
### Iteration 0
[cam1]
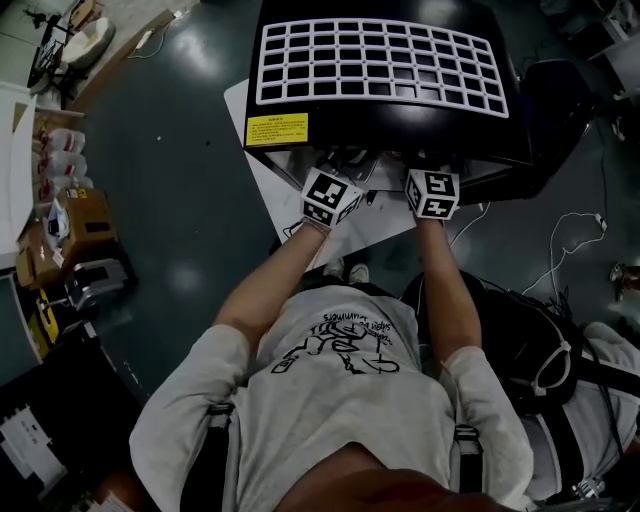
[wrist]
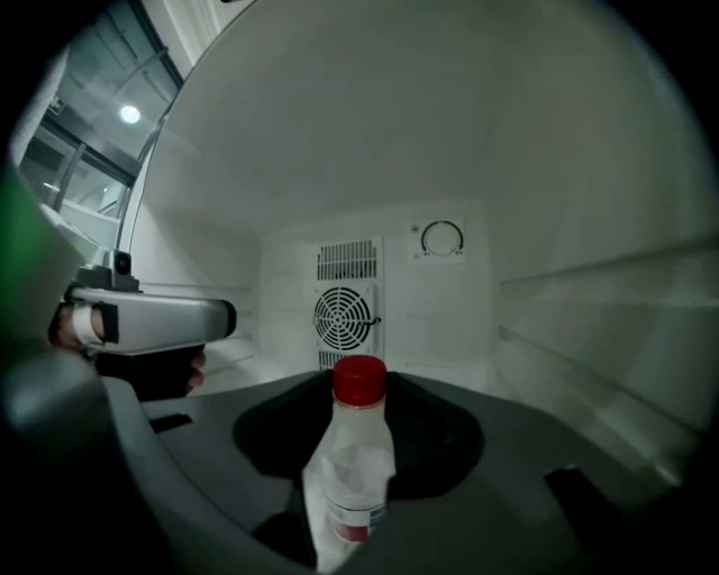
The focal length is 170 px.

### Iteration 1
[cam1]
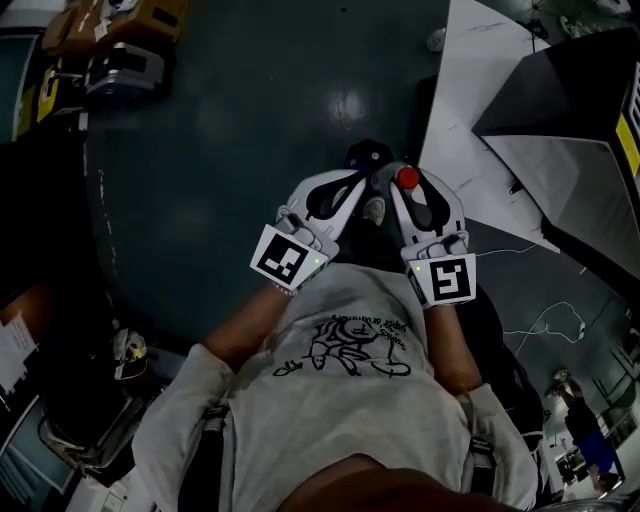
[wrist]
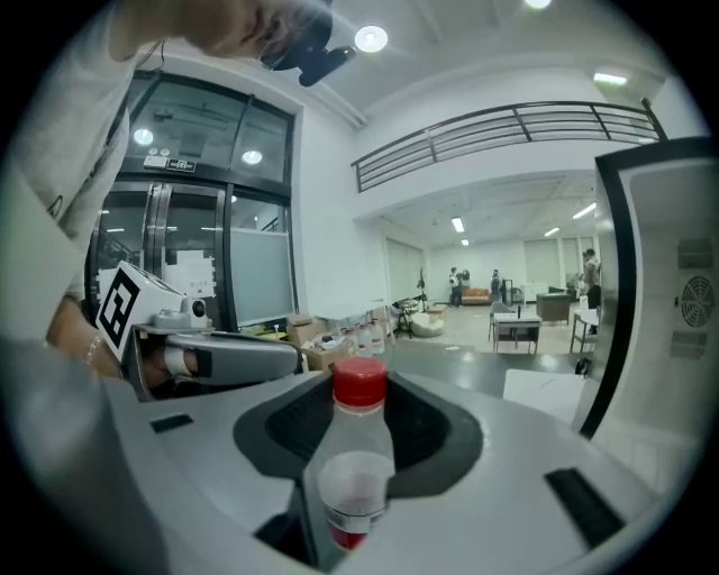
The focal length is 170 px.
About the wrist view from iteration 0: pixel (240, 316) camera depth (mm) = 248
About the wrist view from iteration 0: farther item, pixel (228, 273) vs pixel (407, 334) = pixel (228, 273)
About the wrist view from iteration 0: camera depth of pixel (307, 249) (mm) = 245
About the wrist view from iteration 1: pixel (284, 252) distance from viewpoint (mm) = 2405
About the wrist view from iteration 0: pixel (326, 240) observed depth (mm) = 232
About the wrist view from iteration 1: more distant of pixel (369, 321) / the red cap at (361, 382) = pixel (369, 321)
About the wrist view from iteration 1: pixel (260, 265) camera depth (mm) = 2104
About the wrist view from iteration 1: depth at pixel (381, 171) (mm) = 2880
